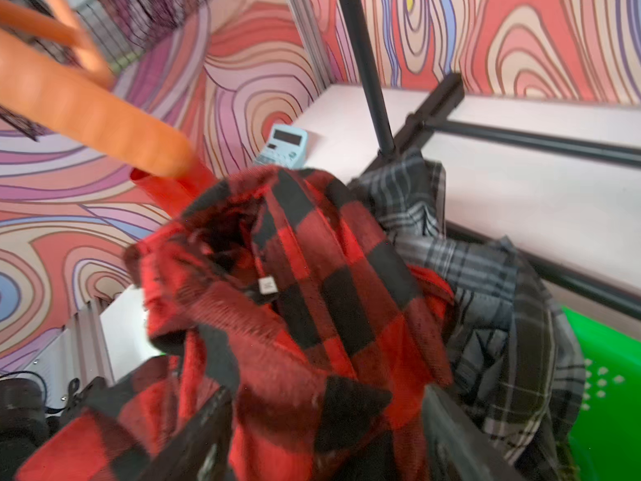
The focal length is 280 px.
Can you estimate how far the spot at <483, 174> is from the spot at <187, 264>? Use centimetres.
38.1cm
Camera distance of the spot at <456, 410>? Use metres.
0.071m
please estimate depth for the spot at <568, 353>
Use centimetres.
15.6cm
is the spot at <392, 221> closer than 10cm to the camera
No
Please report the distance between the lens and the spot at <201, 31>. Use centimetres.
54.8cm
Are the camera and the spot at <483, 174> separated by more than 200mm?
Yes
